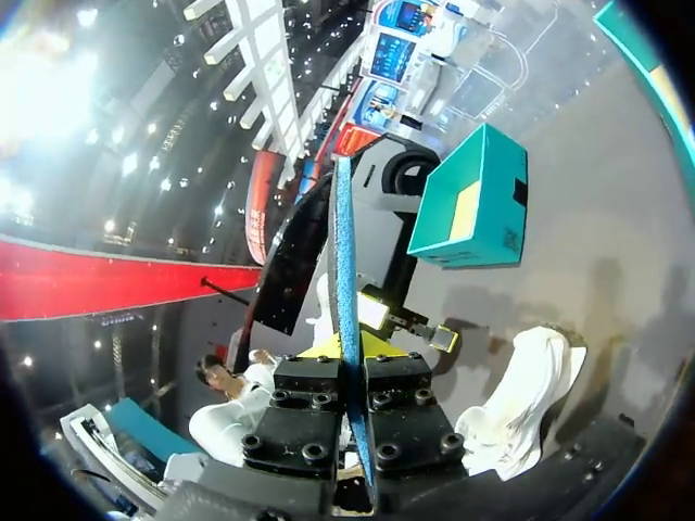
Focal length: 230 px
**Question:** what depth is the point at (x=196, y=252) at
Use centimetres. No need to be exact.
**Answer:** The camera is 556 centimetres from the point at (x=196, y=252).

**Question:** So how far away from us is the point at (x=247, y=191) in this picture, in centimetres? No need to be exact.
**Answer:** Around 655 centimetres.

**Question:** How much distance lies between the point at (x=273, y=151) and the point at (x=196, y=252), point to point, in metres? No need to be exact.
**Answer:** Around 3.89 metres, point to point.

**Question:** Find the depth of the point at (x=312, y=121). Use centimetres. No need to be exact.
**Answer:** 695 centimetres, roughly.

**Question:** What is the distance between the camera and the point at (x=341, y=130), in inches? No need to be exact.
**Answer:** 262 inches.

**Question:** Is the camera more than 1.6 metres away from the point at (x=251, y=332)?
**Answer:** Yes

